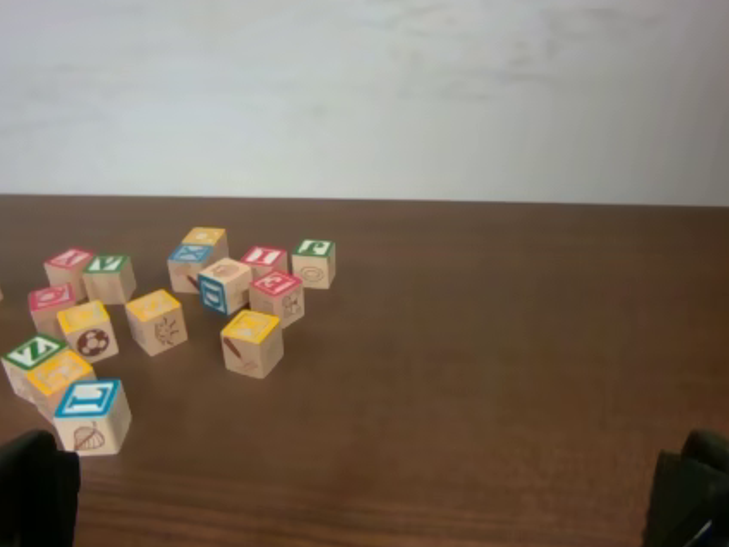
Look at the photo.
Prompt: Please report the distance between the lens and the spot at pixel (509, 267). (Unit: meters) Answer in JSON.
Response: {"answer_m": 0.498}

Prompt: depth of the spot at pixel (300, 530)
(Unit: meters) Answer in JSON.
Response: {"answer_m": 0.274}

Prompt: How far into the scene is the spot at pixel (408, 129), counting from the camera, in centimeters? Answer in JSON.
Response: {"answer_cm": 58.9}

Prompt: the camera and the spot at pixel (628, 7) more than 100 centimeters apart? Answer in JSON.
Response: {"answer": false}

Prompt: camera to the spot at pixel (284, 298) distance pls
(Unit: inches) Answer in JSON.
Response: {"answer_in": 16.0}

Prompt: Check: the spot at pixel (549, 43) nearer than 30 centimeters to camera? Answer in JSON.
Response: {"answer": false}

